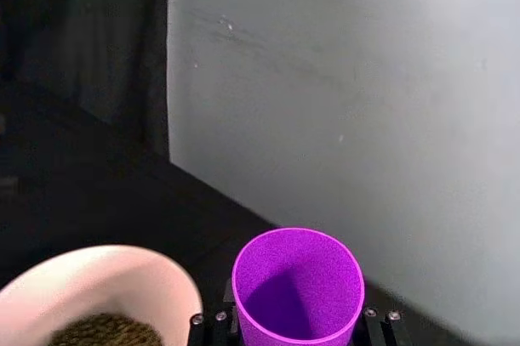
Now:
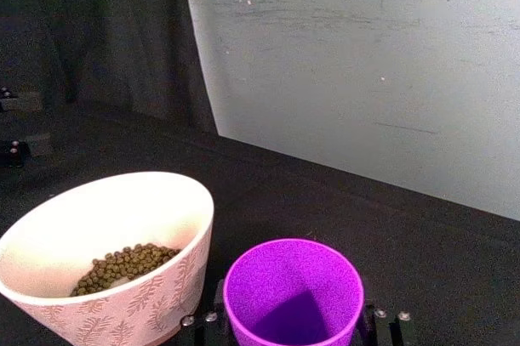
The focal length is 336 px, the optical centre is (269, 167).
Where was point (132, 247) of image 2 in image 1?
[96, 316]
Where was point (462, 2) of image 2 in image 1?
[422, 98]
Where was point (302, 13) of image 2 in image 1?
[281, 56]
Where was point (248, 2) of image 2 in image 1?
[230, 26]
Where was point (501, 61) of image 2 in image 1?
[441, 155]
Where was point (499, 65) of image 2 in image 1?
[438, 157]
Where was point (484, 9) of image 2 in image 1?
[437, 109]
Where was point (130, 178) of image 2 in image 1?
[111, 252]
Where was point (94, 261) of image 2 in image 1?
[55, 334]
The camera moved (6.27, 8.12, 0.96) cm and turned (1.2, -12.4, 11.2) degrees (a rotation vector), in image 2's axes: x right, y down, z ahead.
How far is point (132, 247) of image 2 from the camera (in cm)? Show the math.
Match in image 1: (96, 316)
Lens distortion: small
Without the rotation = (96, 316) rotated by (-1.2, 12.4, -11.2) degrees = (208, 335)
Shift in y = 335 - 247 = 88 px
Pixels from centre = 335 - 167 = 168 px
Depth = (focal length · move down - pixels from centre · move ahead) / shift = (336 · 8.12 - 168 · 0.96) / 88 = (2728.32 - 161.28) / 88 = 2567.04 / 88 = 29.2 cm
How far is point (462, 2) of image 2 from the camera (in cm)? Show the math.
Match in image 1: (422, 98)
Lens distortion: small
Without the rotation = (422, 98) rotated by (-1.2, 12.4, -11.2) degrees = (500, 57)
Shift in y = 57 - 2 = 55 px
Pixels from centre = 57 - 167 = -110 px
Depth = (focal length · move down - pixels from centre · move ahead) / shift = (336 · 8.12 - (-110) · 0.96) / 55 = (2728.32 - (-105.6)) / 55 = 2833.92 / 55 = 51.5 cm
